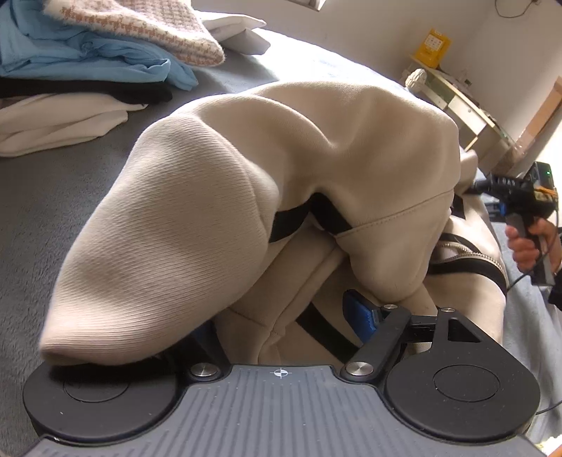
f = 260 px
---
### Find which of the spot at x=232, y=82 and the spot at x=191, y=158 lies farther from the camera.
the spot at x=232, y=82

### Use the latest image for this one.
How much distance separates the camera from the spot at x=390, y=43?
1.294 m

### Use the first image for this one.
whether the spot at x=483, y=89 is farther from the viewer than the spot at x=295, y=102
yes

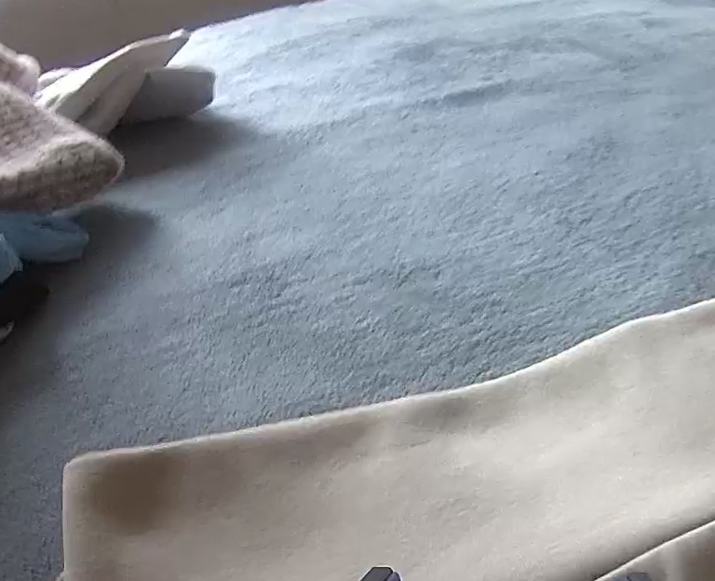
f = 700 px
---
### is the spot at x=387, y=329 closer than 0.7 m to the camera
yes

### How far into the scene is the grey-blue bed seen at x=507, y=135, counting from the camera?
0.454 m

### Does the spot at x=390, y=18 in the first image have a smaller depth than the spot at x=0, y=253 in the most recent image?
no

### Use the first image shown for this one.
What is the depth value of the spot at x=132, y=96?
0.193 m

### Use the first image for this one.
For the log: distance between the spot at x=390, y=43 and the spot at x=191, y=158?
1.873 m

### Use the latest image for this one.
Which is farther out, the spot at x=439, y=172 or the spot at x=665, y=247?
the spot at x=439, y=172

